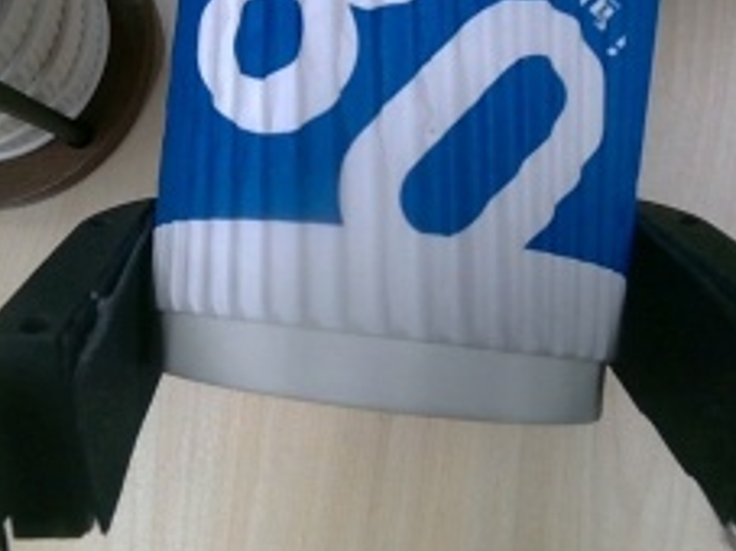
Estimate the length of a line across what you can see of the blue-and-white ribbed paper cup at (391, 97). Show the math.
Real size ≈ 5.0 cm
Opposite edges: (172, 74), (639, 123)
Size in the image = √((639 - 172)² + (123 - 74)²) = 470 px
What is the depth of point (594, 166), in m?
0.07
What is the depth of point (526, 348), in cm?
6.9
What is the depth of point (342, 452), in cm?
21.8
